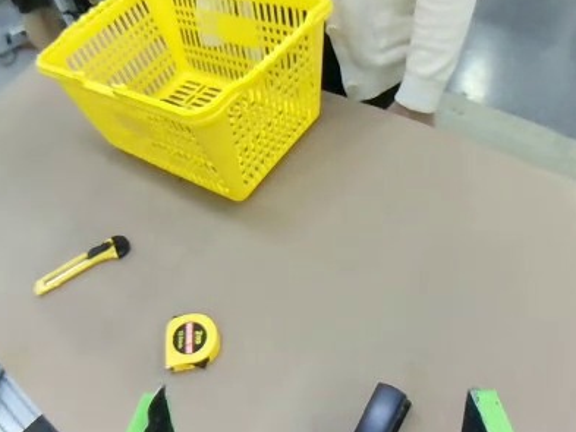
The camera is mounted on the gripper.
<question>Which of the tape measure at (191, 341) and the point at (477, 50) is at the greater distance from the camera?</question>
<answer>The point at (477, 50)</answer>
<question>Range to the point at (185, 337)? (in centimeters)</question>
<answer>About 55.2 cm</answer>
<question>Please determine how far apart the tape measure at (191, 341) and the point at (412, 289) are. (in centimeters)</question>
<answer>About 24.5 cm</answer>
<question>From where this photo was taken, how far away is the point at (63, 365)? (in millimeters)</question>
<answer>About 583 mm</answer>
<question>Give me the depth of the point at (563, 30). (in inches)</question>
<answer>About 88.9 in</answer>
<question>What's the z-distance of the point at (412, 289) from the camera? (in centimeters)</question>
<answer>About 56.0 cm</answer>
